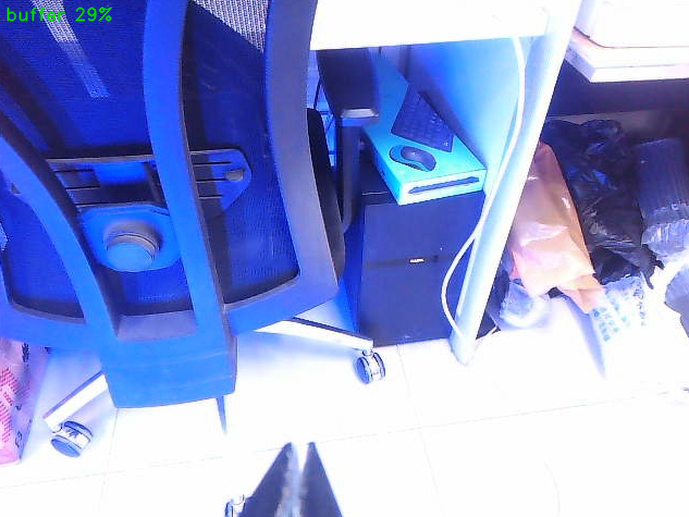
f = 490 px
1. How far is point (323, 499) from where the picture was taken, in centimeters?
8.1cm
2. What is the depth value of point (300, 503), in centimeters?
7.9cm
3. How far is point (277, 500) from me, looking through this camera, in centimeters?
8.0cm
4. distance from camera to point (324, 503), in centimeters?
8.0cm
